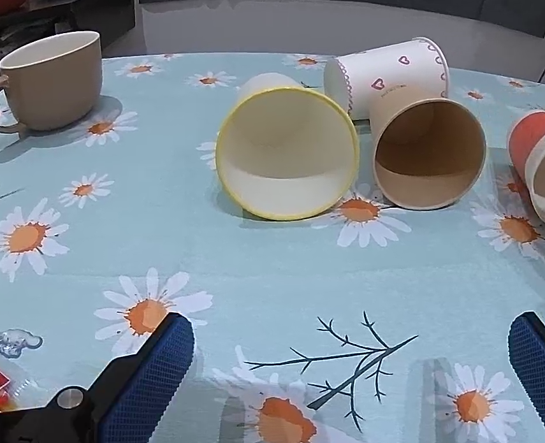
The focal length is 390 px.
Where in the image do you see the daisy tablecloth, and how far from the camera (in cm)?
[287,276], 18.8 cm

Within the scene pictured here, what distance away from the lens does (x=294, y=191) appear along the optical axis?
23.1 centimetres

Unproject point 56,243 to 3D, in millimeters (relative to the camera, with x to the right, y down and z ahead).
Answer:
(-125, 13, 201)

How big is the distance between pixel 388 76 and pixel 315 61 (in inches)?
7.57

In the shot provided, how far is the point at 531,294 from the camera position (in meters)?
0.17

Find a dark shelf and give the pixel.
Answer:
[13,27]

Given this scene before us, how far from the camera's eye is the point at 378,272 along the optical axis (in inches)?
7.46

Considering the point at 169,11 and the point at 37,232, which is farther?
the point at 169,11

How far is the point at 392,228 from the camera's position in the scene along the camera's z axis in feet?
0.71

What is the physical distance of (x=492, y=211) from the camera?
0.746ft

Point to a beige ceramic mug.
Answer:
(51, 81)

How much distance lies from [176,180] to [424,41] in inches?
9.28

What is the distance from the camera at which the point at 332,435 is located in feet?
0.41

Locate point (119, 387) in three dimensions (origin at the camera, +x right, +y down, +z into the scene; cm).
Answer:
(-3.7, 3.8, 8.0)

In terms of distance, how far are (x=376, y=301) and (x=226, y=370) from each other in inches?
2.97

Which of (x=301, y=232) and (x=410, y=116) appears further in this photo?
(x=410, y=116)

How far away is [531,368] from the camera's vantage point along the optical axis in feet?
0.27

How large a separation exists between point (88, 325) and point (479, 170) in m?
0.23

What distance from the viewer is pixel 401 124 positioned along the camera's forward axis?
0.860 feet
